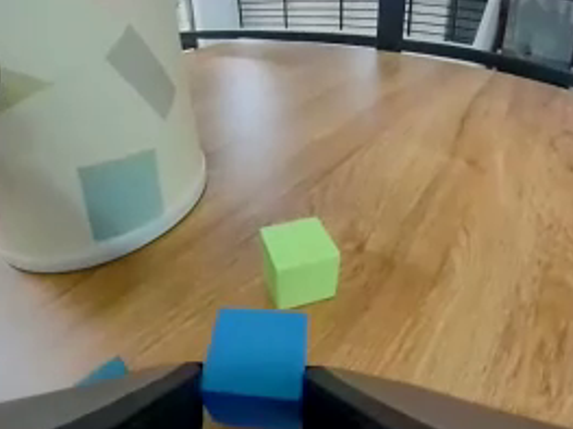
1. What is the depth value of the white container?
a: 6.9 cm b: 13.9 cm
b
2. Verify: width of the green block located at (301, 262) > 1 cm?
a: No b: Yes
b
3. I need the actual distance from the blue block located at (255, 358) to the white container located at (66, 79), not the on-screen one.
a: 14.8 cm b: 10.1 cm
a
